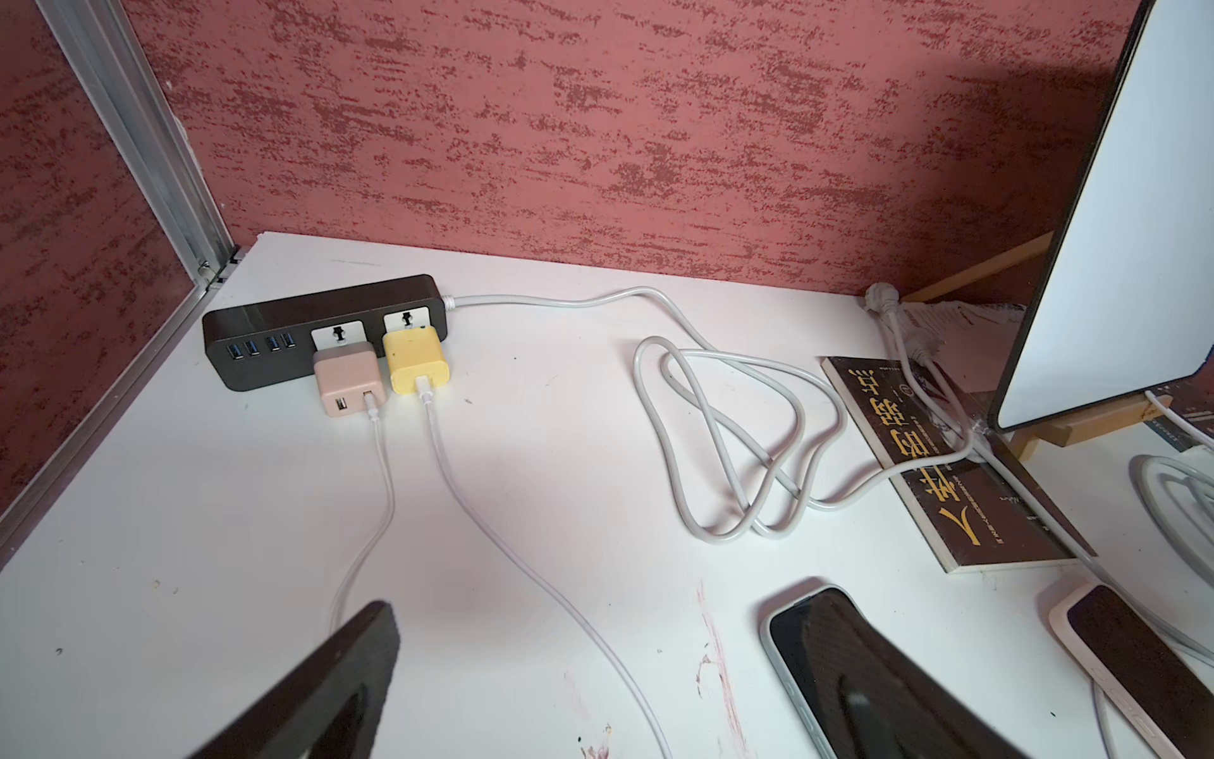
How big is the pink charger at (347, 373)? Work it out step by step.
Real span ≈ 5.3 cm
Edge pixels: (339, 343), (357, 412)
Span in pixels = sqrt((357 - 339)^2 + (412 - 343)^2) = 71 px
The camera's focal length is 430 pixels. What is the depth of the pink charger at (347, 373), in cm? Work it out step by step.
Distance from the camera = focal length * real span / span in pixels = 430 * 5.3 / 71 = 32.1 cm
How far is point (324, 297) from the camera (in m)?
0.32
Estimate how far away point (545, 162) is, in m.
0.41
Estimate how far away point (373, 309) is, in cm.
32.6
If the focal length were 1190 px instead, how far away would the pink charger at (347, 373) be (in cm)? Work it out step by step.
Distance from the camera = focal length * real span / span in pixels = 1190 * 5.3 / 71 = 88.8 cm
